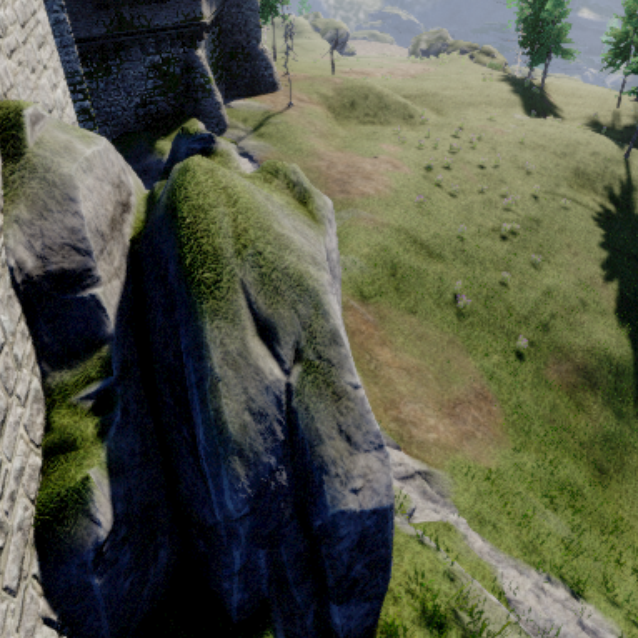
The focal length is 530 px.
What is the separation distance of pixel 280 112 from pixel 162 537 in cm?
3609

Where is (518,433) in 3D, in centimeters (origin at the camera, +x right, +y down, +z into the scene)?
(805, 457, 2117)

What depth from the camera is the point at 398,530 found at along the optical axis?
475 inches

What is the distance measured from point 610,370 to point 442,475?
1327 centimetres

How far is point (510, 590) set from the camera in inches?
501

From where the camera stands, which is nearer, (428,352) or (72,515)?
(72,515)

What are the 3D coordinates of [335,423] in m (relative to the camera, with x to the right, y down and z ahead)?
(0.26, 1.51, 7.83)

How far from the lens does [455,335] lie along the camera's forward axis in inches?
932

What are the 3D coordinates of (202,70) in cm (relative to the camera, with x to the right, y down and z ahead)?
(-735, -1587, 3377)

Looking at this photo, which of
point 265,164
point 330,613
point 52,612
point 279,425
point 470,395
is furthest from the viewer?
point 470,395

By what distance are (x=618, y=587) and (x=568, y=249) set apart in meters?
21.2

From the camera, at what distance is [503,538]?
1527 cm

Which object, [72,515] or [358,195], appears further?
[358,195]

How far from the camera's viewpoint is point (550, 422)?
2267 cm

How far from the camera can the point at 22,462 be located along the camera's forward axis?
5.85 meters

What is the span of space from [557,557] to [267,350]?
13.3 metres

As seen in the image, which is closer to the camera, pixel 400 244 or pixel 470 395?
pixel 470 395

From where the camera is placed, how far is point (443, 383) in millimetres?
20957

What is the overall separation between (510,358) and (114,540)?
21.1 meters

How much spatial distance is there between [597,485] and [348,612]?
16.5 meters

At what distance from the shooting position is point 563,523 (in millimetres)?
17989

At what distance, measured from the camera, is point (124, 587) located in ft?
21.3

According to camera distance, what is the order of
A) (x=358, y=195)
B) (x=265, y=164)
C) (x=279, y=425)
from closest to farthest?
(x=279, y=425) < (x=265, y=164) < (x=358, y=195)
